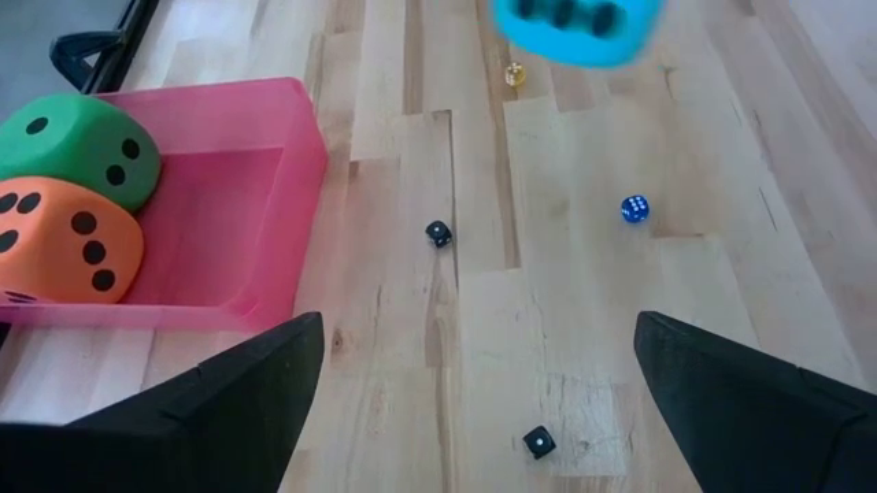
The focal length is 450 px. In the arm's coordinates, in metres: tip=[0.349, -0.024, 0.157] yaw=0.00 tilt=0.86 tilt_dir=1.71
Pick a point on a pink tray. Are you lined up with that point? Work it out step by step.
Pink tray: pixel (226, 217)
Where the gripper would land if lowered straight down: (508, 422)
Error right in the picture ≈ -0.218 m
Error up in the picture ≈ 0.164 m
Picture right, in the arm's axes = (cos(yaw), sin(yaw)) = (cos(0.00), sin(0.00)) = (1.000, 0.000)
Picture up, in the arm's axes = (-sin(yaw), cos(yaw)) = (0.000, 1.000)
Move = error right × picture right + error up × picture up = -0.218 × (1.000, 0.000) + 0.164 × (0.000, 1.000) = (-0.218, 0.164) m
Target = tip + move = (0.349, -0.024) + (-0.218, 0.164) = (0.131, 0.140) m
Length of the move = √((-0.218)² + 0.164²) = 0.273 m
Lined up (within 0.02 m)? 0.273 ≥ 0.02, so no
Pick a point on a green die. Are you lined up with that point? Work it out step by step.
Green die: pixel (71, 138)
Where the gripper would land if lowered straight down: (508, 422)
Error right in the picture ≈ -0.302 m
Error up in the picture ≈ 0.192 m
Picture right, in the arm's axes = (cos(yaw), sin(yaw)) = (cos(0.00), sin(0.00)) = (1.000, 0.000)
Picture up, in the arm's axes = (-sin(yaw), cos(yaw)) = (0.000, 1.000)
Move = error right × picture right + error up × picture up = -0.302 × (1.000, 0.000) + 0.192 × (0.000, 1.000) = (-0.302, 0.192) m
Target = tip + move = (0.349, -0.024) + (-0.302, 0.192) = (0.047, 0.168) m
Length of the move = √((-0.302)² + 0.192²) = 0.358 m
Lined up (within 0.02 m)? 0.358 ≥ 0.02, so no
